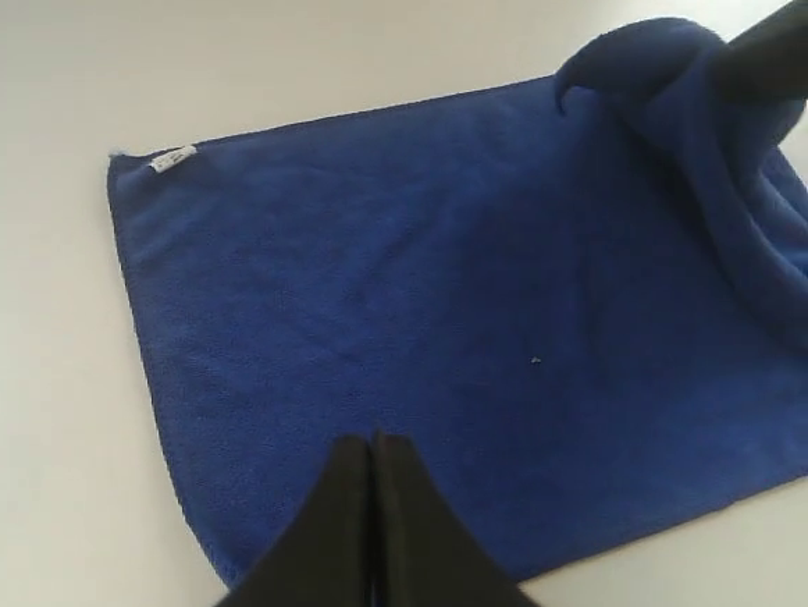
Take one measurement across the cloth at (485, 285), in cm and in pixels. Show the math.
Real span ~ 28.5 cm
Edges: (438, 99), (556, 566)
Apparent span = sqrt((556 - 438)**2 + (566 - 99)**2) = 482 px
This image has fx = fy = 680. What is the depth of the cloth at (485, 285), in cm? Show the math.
Distance from the camera = focal length * real span / apparent span = 680 * 28.5 / 482 = 40.2 cm
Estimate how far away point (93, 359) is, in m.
0.356
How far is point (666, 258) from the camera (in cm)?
40.5
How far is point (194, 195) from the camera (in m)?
0.401
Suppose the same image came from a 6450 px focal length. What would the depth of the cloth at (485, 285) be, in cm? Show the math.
Distance from the camera = focal length * real span / apparent span = 6450 * 28.5 / 482 = 381.4 cm
